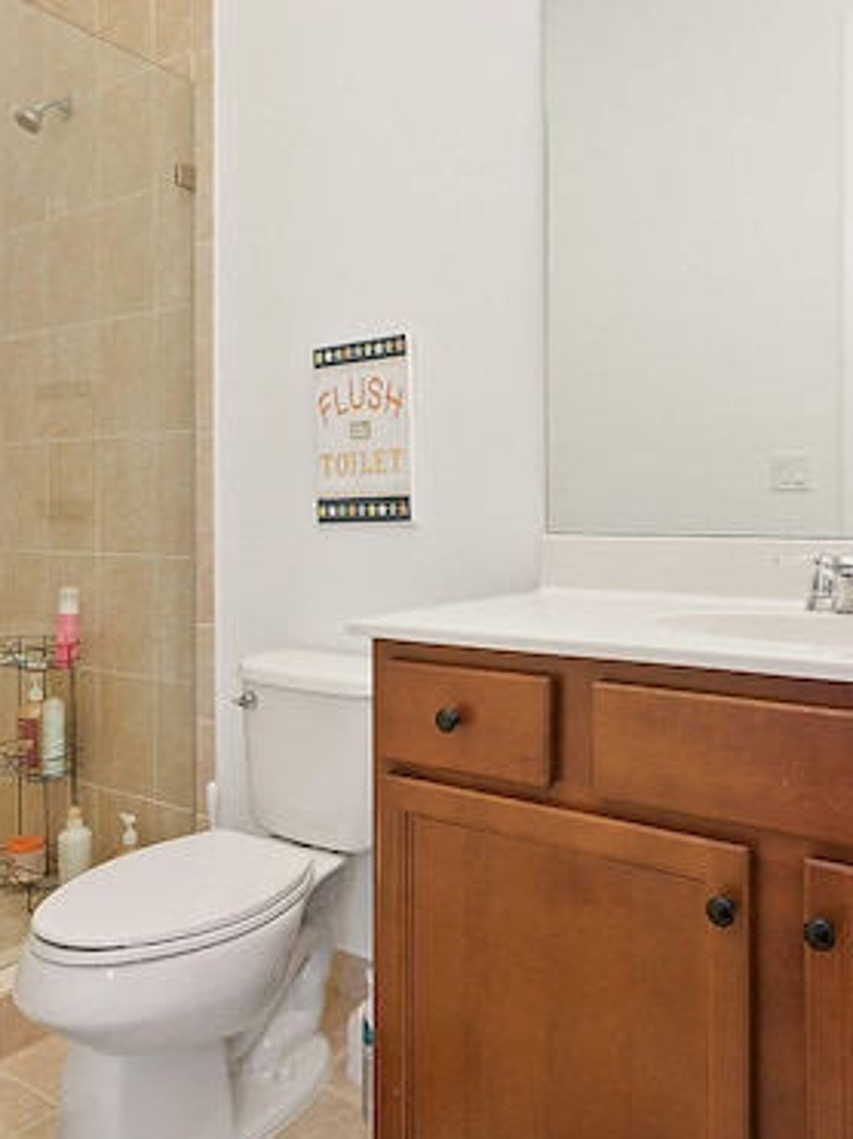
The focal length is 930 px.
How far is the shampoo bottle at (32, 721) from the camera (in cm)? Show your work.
Edges: (32, 673), (29, 768)
Real size ≈ 21.2 cm
Apparent size = √((32 - 29)² + (768 - 673)²) = 95 px
Depth = focal length × real size / apparent size = 930 × 21.2 / 95 = 207.5 cm
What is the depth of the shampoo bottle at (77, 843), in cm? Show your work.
Edges: (73, 803), (73, 879)
Real size ≈ 16.8 cm
Apparent size = 879 - 803 = 76 px
Depth = focal length × real size / apparent size = 930 × 16.8 / 76 = 205.6 cm
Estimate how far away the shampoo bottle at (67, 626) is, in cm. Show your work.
Edges: (68, 585), (66, 667)
Real size ≈ 18.6 cm
Apparent size = √((68 - 66)² + (667 - 585)²) = 82 px
Depth = focal length × real size / apparent size = 930 × 18.6 / 82 = 211.0 cm
